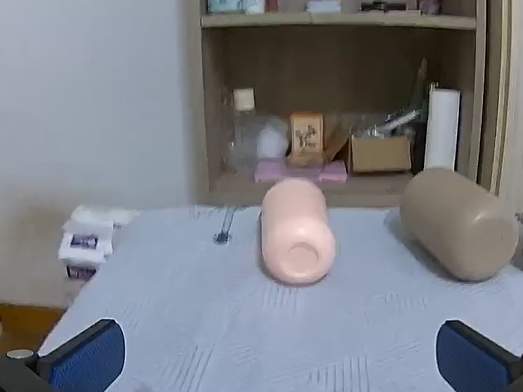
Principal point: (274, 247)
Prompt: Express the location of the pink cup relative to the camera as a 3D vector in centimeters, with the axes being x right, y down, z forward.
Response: (1.7, 1.5, 38.1)

